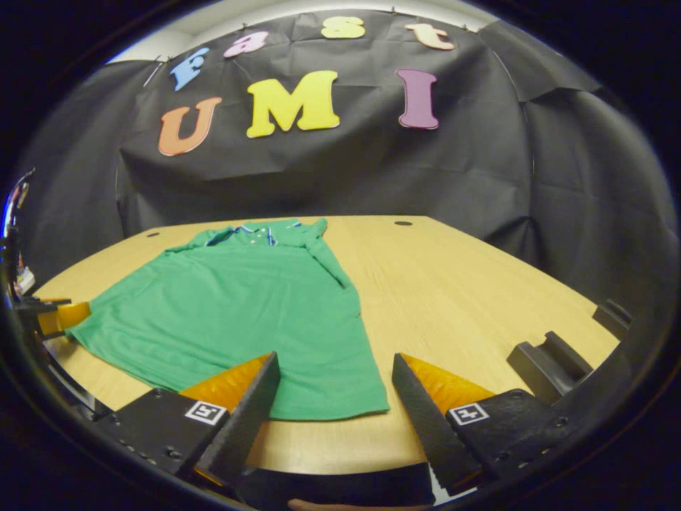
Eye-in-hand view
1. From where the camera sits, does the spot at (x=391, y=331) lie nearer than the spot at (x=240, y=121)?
yes
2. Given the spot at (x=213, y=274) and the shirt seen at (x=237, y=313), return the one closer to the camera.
shirt seen at (x=237, y=313)
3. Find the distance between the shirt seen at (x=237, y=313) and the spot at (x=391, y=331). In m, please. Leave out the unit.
0.17
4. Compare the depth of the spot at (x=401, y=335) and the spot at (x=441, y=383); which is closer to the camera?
spot at (x=441, y=383)
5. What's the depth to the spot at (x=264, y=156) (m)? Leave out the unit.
0.70
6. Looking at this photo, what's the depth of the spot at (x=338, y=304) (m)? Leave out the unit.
0.25
